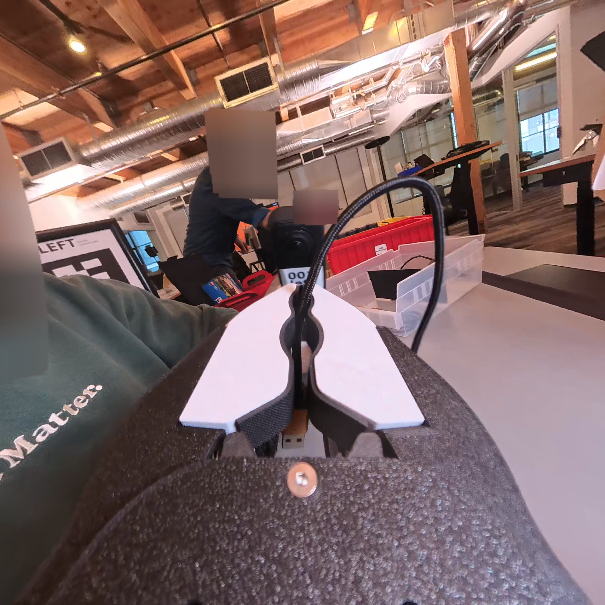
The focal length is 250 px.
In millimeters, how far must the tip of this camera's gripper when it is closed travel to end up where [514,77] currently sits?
6826

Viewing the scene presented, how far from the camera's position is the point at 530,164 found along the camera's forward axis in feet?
16.19

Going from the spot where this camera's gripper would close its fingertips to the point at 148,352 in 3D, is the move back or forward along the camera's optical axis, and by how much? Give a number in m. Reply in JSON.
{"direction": "forward", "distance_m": 0.211}

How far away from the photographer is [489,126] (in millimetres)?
4983

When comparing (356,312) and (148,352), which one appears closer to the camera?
(356,312)

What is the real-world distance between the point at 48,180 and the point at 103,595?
5226mm

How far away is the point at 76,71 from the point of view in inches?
115.25

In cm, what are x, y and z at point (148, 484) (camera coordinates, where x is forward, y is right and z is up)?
(5.2, -3.2, -3.7)

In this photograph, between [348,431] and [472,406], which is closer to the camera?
[348,431]

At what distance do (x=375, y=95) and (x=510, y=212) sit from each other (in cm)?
344.4

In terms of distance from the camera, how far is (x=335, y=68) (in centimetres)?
311.2

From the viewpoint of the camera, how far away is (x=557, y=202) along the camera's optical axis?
14.388ft

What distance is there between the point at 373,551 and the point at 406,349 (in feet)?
0.18

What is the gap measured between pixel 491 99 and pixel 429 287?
6786mm

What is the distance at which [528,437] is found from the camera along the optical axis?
0.22 metres

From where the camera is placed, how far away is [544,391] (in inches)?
10.19

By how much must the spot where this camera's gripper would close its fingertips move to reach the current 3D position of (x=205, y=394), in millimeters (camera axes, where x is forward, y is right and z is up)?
(-74, -27, -34)

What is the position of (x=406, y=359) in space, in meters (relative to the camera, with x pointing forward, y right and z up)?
(0.082, 0.034, -0.018)

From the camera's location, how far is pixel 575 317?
351 millimetres

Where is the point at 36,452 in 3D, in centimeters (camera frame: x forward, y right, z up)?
(20.2, -21.2, -12.0)

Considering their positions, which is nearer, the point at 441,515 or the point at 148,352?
the point at 441,515

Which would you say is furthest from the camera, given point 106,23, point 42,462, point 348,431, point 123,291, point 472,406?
point 106,23

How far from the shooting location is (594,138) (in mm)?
1634

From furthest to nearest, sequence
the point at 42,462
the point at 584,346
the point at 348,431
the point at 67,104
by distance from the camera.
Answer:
the point at 67,104 > the point at 584,346 > the point at 42,462 > the point at 348,431

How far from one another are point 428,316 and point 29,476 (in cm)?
31.8

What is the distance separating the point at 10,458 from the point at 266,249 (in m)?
2.96

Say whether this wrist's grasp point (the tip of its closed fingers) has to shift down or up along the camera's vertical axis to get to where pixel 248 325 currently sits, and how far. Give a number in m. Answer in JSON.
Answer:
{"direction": "down", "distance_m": 0.017}
